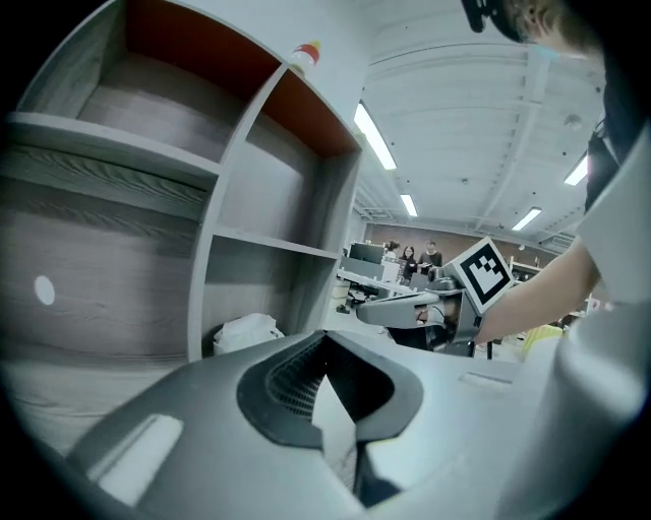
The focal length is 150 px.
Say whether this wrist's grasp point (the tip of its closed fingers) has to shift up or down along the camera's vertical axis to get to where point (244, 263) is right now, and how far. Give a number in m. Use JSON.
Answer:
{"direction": "up", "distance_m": 0.038}

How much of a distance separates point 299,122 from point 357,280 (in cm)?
233.1

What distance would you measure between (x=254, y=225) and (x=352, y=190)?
9.23 inches

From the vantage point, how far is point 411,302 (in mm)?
156

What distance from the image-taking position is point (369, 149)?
2258 millimetres

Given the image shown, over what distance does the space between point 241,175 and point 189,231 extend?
0.143 m

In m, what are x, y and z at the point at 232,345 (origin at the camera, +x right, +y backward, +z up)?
(-0.161, -0.221, -0.156)

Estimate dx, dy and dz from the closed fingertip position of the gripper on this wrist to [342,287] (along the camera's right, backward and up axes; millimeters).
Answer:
(320, -2777, -551)

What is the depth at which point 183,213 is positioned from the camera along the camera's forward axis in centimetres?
19.9

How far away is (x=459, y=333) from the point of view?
11.9 centimetres

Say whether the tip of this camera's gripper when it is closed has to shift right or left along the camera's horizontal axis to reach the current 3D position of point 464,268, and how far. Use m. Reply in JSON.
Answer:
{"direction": "right", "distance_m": 0.139}

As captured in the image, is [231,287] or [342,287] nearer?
[231,287]

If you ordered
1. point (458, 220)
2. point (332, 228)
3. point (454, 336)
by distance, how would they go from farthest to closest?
1. point (458, 220)
2. point (332, 228)
3. point (454, 336)

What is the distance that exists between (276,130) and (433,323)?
45.6cm

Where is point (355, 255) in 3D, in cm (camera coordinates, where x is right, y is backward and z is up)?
(52.7, -263.1, 1.8)

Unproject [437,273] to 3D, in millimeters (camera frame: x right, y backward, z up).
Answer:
(158, -186, -24)

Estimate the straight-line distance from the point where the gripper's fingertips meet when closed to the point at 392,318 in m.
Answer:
0.095

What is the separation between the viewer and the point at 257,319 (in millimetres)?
306

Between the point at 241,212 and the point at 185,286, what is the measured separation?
178mm

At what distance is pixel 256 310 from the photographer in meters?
0.352

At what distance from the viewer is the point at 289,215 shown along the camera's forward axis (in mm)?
368

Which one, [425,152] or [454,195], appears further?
[454,195]

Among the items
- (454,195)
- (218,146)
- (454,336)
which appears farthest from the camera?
(454,195)

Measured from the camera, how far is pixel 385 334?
6.822 feet

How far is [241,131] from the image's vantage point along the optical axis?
0.459 ft

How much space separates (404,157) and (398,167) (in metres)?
0.301

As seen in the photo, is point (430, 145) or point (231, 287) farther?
point (430, 145)
